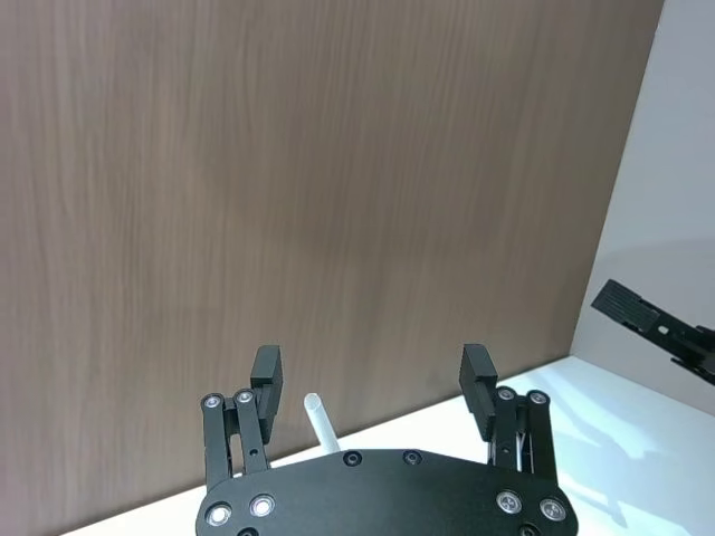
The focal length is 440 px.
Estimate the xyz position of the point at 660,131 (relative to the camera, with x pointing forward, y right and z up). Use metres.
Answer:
(0.606, 0.419, 0.181)

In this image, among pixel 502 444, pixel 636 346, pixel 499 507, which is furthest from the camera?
pixel 636 346

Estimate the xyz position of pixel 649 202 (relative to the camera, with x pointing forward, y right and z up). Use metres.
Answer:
(0.631, 0.420, 0.085)

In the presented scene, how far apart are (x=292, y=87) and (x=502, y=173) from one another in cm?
28.3

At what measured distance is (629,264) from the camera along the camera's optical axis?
26.25 inches

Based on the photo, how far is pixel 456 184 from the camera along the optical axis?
1.537ft

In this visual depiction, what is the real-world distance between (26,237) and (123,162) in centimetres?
7.0

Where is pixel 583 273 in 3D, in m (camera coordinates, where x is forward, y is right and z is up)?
(0.730, 0.374, -0.020)

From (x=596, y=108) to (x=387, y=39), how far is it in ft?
1.202

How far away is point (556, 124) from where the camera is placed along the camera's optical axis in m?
0.541

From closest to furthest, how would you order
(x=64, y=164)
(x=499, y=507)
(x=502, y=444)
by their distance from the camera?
(x=499, y=507), (x=502, y=444), (x=64, y=164)

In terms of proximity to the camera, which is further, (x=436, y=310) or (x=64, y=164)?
(x=436, y=310)

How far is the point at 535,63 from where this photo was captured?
0.480m

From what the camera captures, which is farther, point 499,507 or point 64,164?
point 64,164

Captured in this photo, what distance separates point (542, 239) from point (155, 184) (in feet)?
1.661

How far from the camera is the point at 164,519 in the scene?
35.1 centimetres

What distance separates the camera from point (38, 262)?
0.865ft

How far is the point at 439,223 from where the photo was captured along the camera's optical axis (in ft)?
1.551

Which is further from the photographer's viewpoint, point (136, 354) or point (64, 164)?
point (136, 354)

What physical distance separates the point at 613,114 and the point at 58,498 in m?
0.753

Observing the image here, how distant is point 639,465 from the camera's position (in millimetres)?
518

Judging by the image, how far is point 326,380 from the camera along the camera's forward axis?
0.443 m

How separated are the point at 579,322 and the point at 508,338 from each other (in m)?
0.202
